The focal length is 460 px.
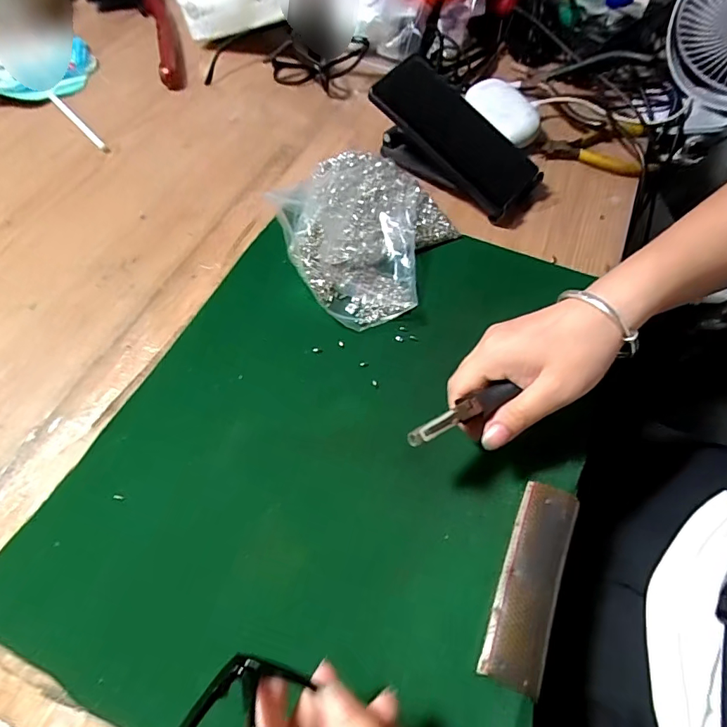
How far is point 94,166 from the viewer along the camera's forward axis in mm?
483

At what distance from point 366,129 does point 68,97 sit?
1.171 ft

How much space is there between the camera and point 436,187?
0.459 m

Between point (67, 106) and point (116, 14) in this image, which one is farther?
point (116, 14)

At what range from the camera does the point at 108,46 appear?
591 mm

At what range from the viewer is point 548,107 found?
1.674ft

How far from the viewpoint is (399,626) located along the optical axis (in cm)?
27.5

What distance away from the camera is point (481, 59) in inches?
23.32

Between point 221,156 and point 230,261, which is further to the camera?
point 221,156

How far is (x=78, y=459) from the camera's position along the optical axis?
12.67 inches

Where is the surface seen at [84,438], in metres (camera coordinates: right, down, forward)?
(-0.198, 0.053, 0.329)

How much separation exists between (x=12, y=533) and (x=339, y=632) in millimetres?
218

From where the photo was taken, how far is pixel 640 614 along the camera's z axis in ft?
1.058

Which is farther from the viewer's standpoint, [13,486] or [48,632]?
[13,486]

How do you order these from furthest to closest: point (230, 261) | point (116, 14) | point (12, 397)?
point (116, 14), point (230, 261), point (12, 397)

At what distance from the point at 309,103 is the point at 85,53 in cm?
29.5

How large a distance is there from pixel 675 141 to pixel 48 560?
0.699 meters

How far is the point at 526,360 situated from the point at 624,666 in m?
0.230

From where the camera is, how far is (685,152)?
1.755ft

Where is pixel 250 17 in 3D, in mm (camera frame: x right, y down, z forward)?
(-130, -400, 536)

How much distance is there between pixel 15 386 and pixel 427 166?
1.296 ft

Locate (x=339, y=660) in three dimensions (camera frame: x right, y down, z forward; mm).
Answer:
(-14, 169, 264)

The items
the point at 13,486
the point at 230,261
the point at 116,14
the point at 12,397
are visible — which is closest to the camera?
the point at 13,486
